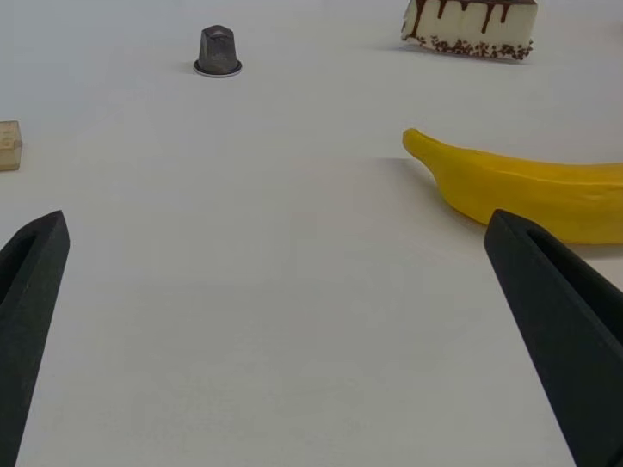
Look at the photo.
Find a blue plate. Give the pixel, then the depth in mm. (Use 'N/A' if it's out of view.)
N/A
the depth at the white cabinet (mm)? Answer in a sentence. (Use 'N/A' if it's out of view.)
N/A
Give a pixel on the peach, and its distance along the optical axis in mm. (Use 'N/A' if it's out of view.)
N/A
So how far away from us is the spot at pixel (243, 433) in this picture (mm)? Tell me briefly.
About 186 mm.
